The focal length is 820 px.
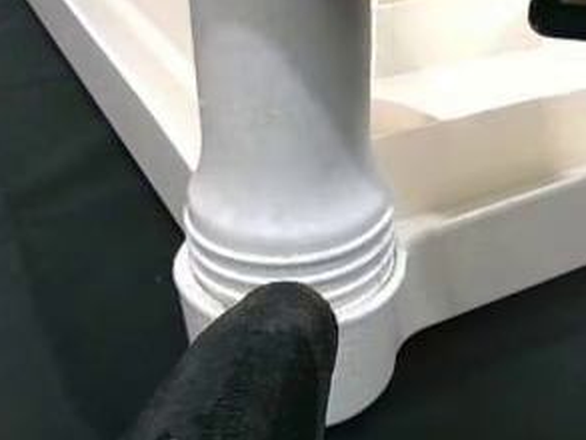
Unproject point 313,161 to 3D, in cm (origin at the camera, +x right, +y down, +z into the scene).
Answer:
(0.5, -1.2, 16.9)

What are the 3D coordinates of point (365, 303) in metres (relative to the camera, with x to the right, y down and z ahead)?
(0.016, 0.019, 0.181)

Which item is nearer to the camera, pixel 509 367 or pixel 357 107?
pixel 357 107

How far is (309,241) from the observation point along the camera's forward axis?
0.17 meters

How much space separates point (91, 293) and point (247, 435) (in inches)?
7.61

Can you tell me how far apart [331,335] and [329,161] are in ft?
0.24

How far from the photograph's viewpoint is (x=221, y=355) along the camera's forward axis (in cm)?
8.2

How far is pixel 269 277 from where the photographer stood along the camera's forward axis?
0.574 ft

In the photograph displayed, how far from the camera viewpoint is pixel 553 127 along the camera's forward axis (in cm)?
25.4

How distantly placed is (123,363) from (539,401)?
0.11m

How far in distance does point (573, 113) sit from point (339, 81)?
0.13m

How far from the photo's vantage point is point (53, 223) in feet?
0.96

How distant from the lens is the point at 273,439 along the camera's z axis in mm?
75

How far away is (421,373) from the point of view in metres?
0.22

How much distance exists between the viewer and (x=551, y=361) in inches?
8.59

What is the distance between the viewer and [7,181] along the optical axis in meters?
0.32

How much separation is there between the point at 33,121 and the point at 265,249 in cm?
21.3

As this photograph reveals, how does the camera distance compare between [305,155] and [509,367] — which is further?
[509,367]

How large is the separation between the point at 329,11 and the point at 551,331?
4.94 inches

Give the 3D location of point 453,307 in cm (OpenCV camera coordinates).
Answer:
(4.5, 2.4, 22.3)
